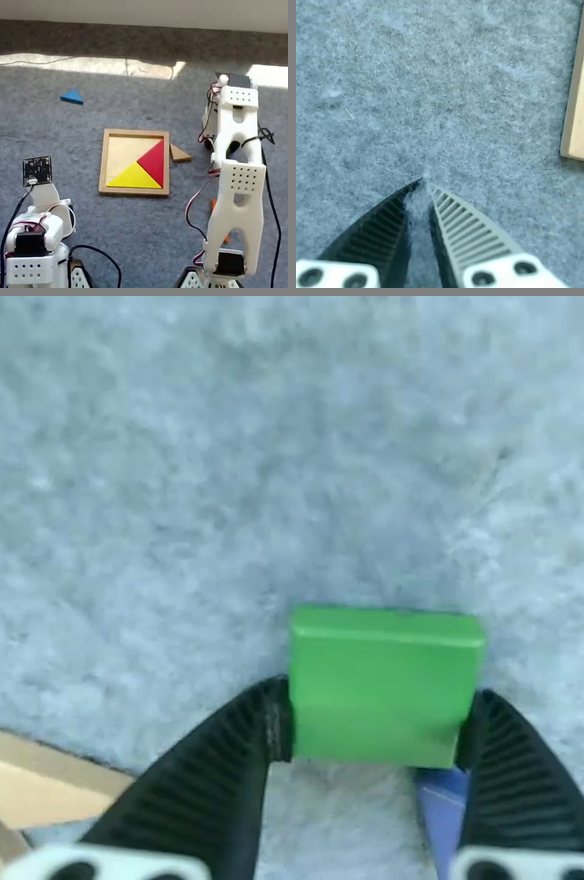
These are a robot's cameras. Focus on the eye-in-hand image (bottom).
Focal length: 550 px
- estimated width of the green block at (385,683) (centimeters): 3.3
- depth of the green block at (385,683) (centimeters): 9.8
